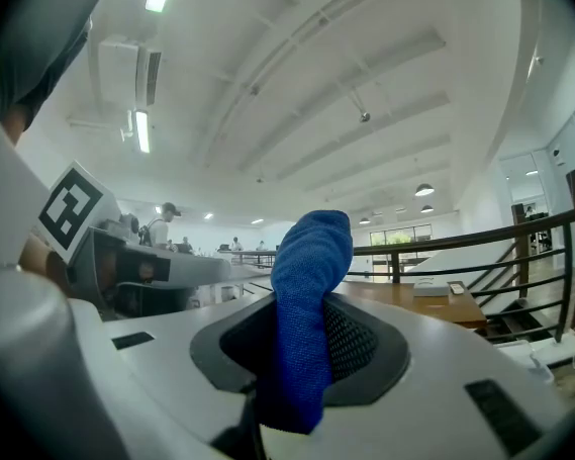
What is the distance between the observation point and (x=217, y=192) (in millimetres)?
4159

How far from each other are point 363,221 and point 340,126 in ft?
13.502

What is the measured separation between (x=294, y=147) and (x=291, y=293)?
4004 millimetres

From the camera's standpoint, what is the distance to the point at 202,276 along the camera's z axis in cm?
13.5

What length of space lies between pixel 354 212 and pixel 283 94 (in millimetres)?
5225

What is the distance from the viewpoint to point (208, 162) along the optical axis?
3.622 metres

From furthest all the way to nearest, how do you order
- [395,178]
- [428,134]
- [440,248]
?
[395,178]
[428,134]
[440,248]

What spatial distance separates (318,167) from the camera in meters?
4.268

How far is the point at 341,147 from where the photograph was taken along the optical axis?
3.255 m

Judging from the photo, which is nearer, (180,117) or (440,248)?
(440,248)

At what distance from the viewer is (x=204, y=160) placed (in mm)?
3502

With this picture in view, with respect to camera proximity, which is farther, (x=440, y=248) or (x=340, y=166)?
(x=340, y=166)

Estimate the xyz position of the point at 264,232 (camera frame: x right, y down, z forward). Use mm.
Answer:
(-795, 73, 5211)

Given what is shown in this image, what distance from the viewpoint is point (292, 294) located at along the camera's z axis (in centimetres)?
9.5

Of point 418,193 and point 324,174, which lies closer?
point 418,193

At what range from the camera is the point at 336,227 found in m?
0.126

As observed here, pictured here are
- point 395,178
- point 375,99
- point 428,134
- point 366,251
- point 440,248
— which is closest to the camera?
point 440,248

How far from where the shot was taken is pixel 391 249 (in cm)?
100.1

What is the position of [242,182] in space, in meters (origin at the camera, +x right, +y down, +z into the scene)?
(-1.408, -1.435, 4.472)

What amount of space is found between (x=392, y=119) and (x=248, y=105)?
288.7cm

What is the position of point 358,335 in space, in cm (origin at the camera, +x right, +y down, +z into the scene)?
(3.4, 5.3, 6.4)

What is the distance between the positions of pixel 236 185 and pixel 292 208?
2.049 meters

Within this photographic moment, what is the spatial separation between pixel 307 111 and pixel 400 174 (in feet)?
12.053
